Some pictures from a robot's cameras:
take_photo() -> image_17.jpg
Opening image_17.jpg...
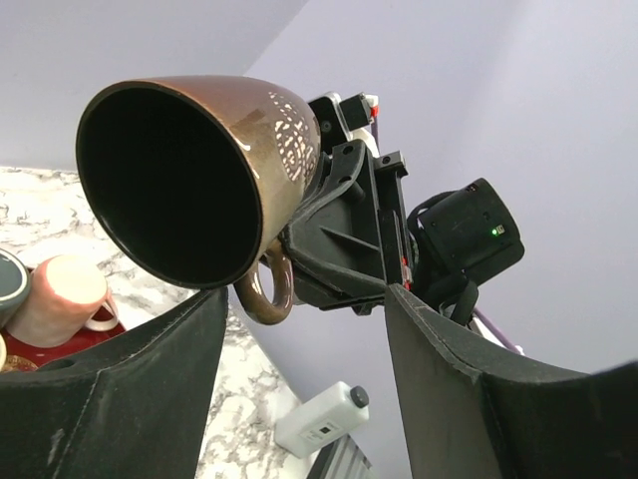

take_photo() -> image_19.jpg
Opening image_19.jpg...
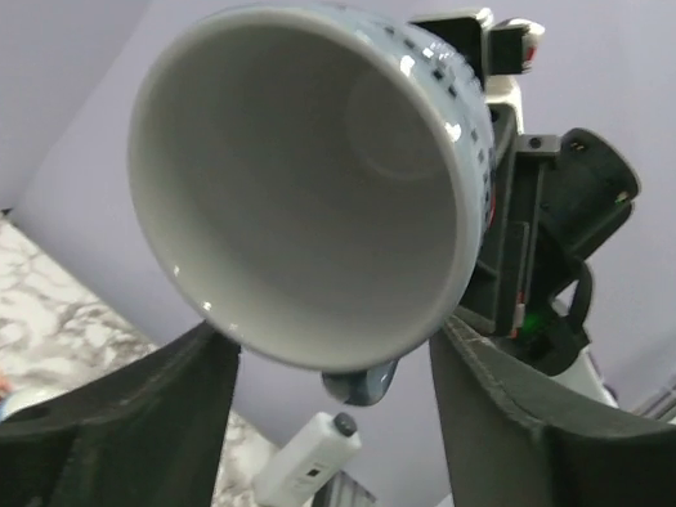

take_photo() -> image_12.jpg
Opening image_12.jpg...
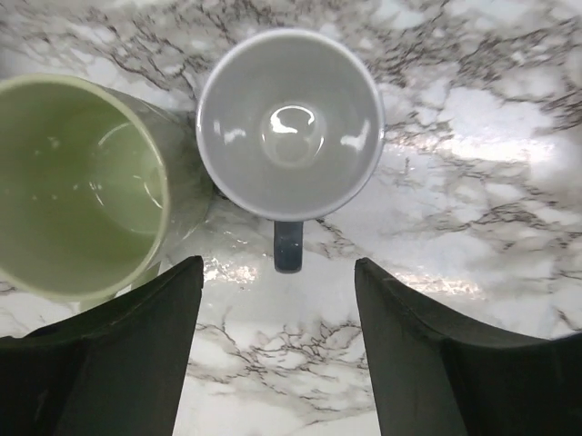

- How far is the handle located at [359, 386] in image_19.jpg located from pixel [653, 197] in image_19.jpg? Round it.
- Roughly 78 cm.
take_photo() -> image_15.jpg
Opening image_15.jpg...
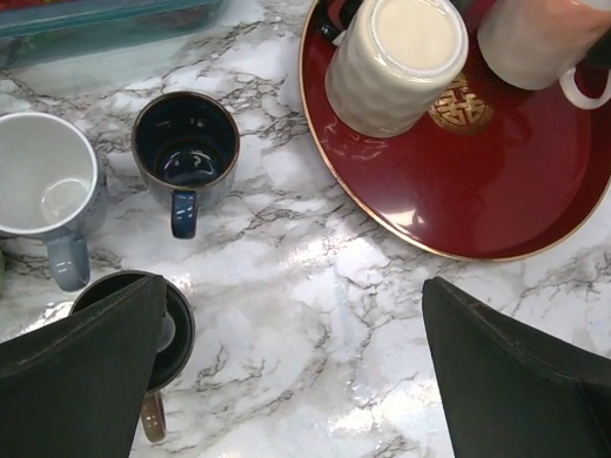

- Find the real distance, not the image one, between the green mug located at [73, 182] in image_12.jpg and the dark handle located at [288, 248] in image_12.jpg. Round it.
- Somewhere around 13 cm.
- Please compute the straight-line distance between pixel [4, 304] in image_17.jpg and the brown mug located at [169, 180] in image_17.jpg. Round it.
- They're about 37 cm apart.
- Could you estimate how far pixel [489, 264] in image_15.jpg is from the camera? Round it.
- It's about 39 cm away.
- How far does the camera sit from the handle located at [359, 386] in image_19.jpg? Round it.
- Maybe 13 cm.
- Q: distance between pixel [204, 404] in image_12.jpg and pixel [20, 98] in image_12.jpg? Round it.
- Roughly 22 cm in a straight line.
